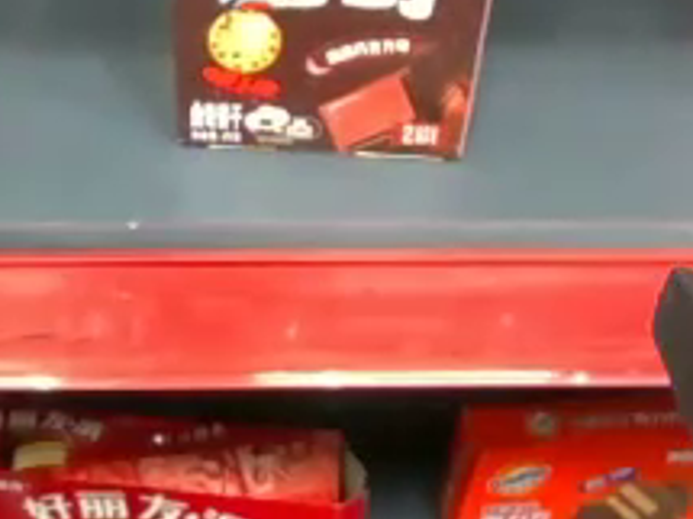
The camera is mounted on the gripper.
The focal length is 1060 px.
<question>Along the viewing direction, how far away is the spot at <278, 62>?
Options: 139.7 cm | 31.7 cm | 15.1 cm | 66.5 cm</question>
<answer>31.7 cm</answer>
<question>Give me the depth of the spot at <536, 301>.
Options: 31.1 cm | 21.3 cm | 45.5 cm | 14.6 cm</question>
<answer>31.1 cm</answer>
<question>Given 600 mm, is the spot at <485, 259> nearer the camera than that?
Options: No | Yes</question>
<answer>Yes</answer>
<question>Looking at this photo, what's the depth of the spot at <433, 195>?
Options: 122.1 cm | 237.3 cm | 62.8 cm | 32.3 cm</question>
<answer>32.3 cm</answer>
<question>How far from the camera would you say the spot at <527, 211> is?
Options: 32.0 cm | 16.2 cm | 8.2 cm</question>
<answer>32.0 cm</answer>
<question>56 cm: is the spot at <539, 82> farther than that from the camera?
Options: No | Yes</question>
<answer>No</answer>
